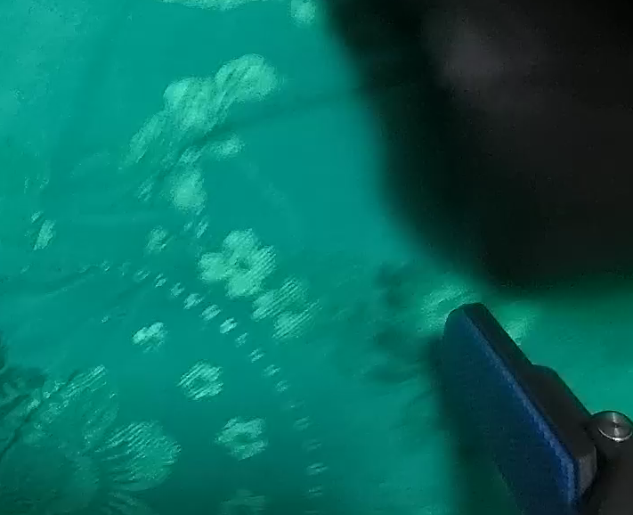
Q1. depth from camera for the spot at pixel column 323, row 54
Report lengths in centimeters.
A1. 15

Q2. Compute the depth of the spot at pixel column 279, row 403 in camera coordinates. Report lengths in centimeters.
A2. 11

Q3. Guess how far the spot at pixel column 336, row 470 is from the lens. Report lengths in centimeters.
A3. 11

